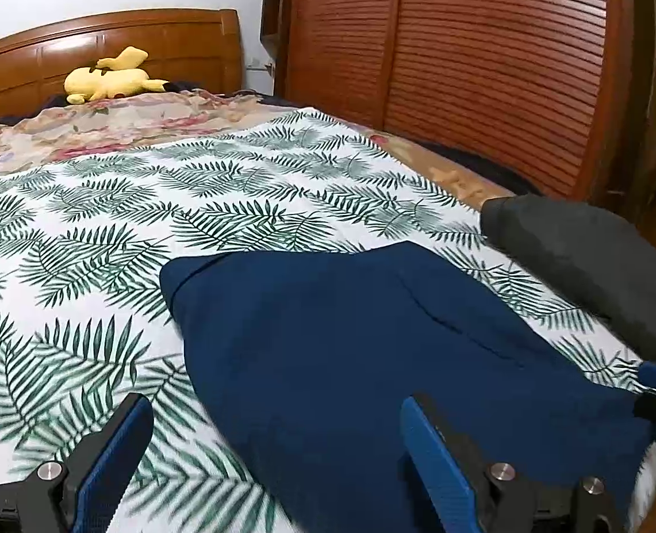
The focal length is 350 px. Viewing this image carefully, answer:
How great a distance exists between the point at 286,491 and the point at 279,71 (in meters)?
1.68

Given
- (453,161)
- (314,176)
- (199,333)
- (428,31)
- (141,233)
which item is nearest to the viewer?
(199,333)

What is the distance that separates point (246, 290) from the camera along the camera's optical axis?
0.23 m

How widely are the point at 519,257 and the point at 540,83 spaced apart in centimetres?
50.3

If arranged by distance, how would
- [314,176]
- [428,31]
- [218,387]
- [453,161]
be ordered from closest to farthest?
1. [218,387]
2. [314,176]
3. [453,161]
4. [428,31]

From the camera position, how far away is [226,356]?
0.20 meters

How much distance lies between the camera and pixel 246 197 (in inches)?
20.01

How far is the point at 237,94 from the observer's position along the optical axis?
1.52 m

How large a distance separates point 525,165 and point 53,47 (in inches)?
72.28

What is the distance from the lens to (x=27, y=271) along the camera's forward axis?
0.29 m

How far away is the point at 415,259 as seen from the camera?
12.38 inches

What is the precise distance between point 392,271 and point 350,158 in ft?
1.50

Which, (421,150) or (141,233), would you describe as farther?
(421,150)

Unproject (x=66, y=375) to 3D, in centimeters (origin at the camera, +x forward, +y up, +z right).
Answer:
(19.9, -7.6, -19.0)

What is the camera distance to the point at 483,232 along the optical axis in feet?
1.54

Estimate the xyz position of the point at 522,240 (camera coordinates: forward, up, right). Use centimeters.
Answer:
(41.2, 4.0, 25.3)

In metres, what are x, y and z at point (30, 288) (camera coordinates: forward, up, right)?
(0.273, -0.013, -0.305)

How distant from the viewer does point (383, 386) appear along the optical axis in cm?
18.0

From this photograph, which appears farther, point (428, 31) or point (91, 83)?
point (91, 83)

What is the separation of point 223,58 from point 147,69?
0.40 meters

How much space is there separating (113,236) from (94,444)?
380mm

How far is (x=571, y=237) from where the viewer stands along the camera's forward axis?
375mm

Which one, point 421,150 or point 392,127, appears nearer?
point 421,150
